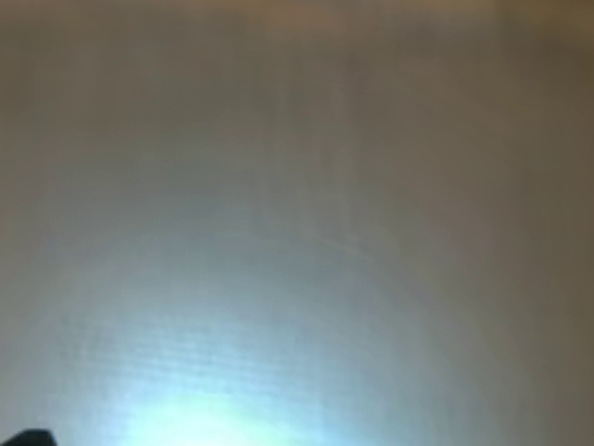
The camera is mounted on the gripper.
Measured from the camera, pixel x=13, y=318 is 11.7 in away.
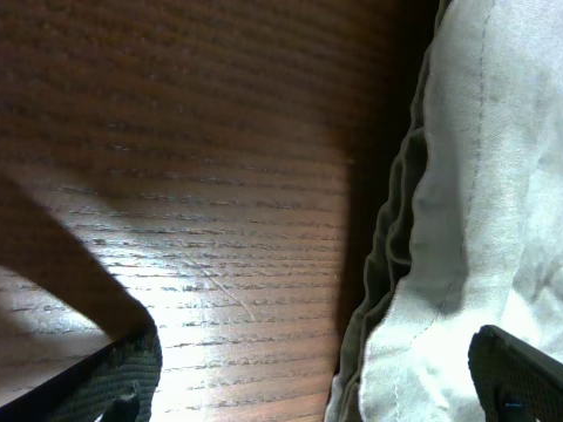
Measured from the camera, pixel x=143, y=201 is 3.4 in away.
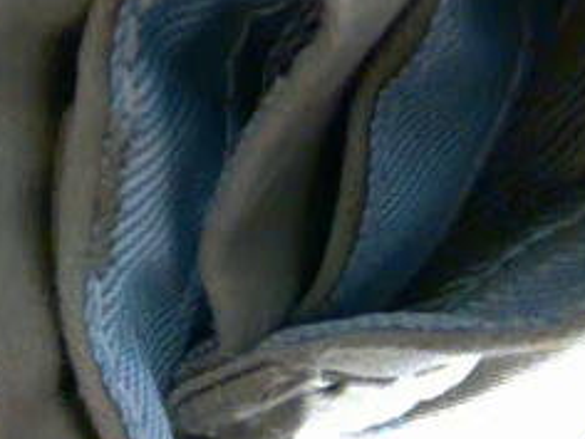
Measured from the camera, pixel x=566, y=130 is 3.3 in away.
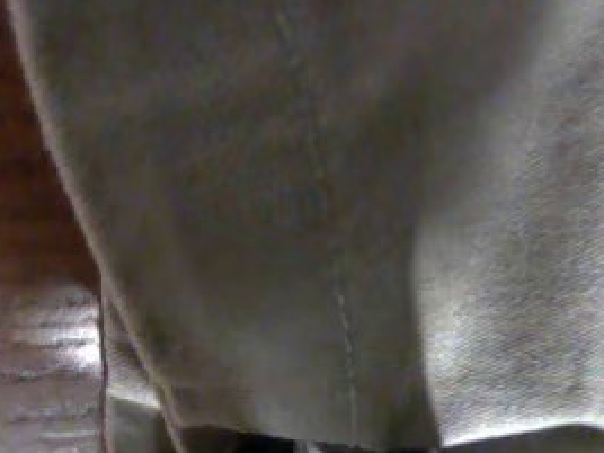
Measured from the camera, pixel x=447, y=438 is 4.0 in away.
